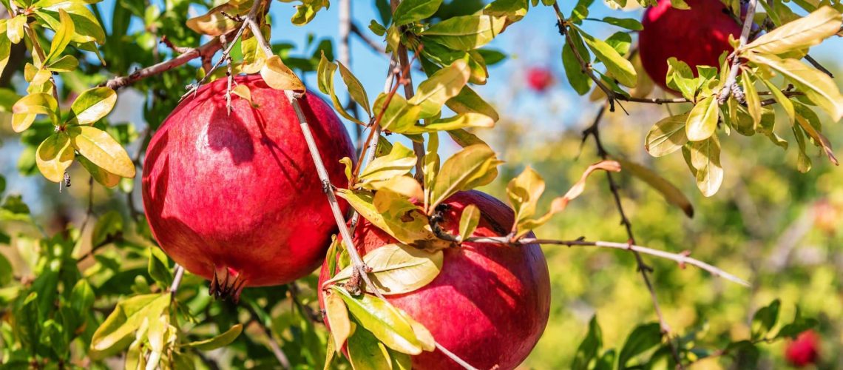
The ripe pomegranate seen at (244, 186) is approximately 4 inches in width.
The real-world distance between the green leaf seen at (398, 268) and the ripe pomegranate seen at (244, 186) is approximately 3 inches.
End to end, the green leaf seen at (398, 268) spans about 2 inches.
